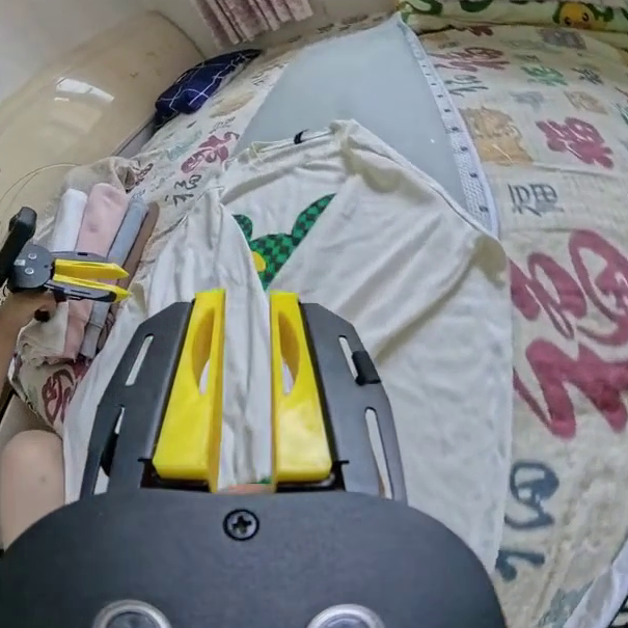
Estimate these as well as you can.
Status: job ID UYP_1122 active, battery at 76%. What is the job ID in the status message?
UYP_1122

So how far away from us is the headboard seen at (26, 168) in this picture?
Roughly 0.948 m from the viewpoint.

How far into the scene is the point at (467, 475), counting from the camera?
About 0.286 m.

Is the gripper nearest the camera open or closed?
Partly open

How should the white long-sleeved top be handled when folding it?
Pinch the fabric gently by its edge and smooth out the wrinkles as you fold, so it doesn't bunch up.

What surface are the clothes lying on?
They are on a bed with a cream cover patterned with large, colourful Chinese characters.

